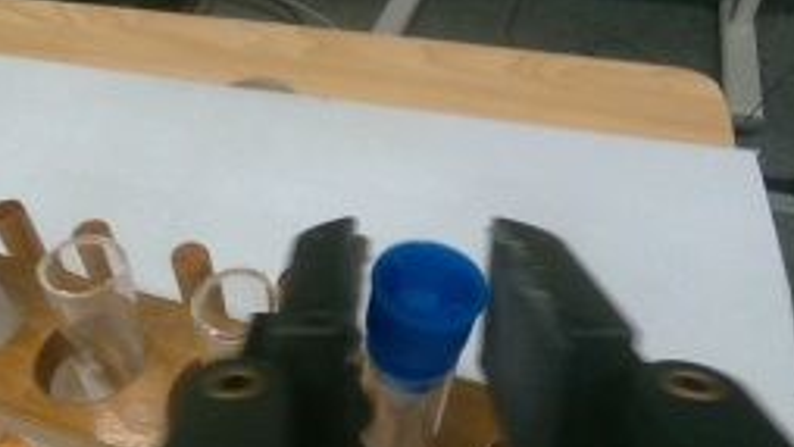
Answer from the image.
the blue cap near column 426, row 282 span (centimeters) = 2
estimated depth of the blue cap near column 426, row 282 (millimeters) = 85
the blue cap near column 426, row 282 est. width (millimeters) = 12
